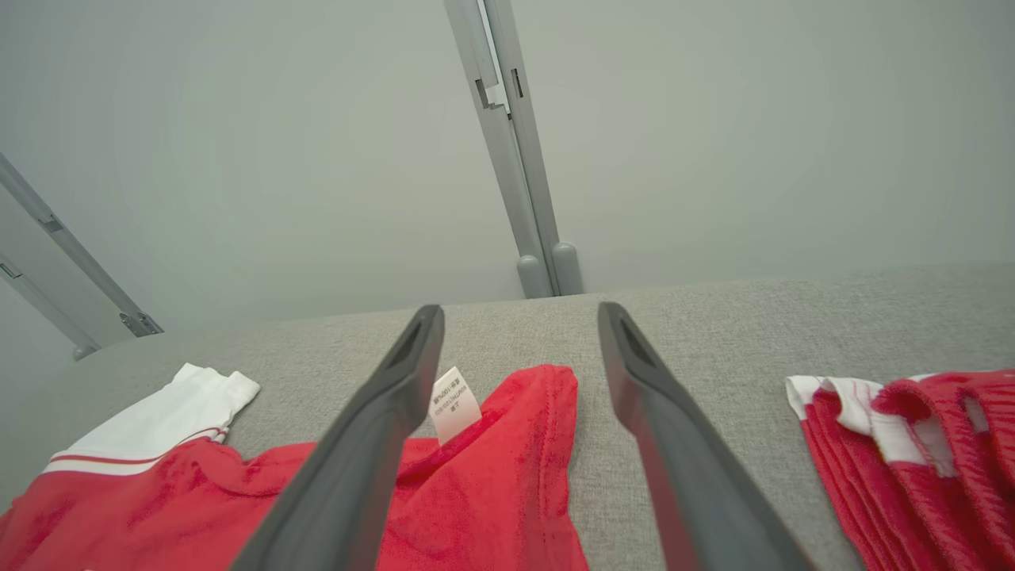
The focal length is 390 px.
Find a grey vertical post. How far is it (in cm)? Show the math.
Location: (515, 159)
Endpoints: (489, 153), (538, 139)
Size in pixels = sqrt((538 - 489)**2 + (153 - 139)**2) = 51 px
Real size ~ 7.0 cm
Depth = focal length * real size / size in pixels = 390 * 7.0 / 51 = 53.5 cm
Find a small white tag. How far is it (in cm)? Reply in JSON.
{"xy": [454, 402], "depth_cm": 18.6}
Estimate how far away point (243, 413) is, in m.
0.28
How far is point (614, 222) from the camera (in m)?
0.58
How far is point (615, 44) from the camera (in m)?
0.45
